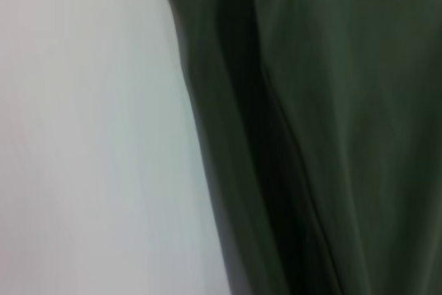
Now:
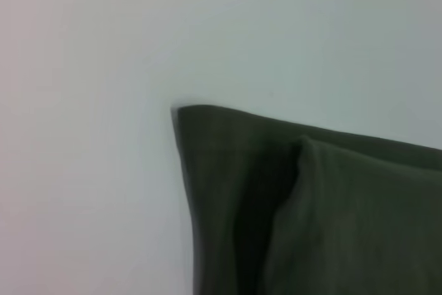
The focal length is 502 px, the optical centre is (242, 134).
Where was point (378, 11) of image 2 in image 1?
out of view
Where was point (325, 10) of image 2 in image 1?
out of view
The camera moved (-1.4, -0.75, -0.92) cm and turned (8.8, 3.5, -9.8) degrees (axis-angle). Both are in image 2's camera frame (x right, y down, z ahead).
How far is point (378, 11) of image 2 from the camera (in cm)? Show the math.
Match in image 1: out of view, so can't triangulate
Estimated depth ≈ 34.5 cm
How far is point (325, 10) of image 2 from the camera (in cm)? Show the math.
Match in image 1: out of view, so can't triangulate
Estimated depth ≈ 30.7 cm
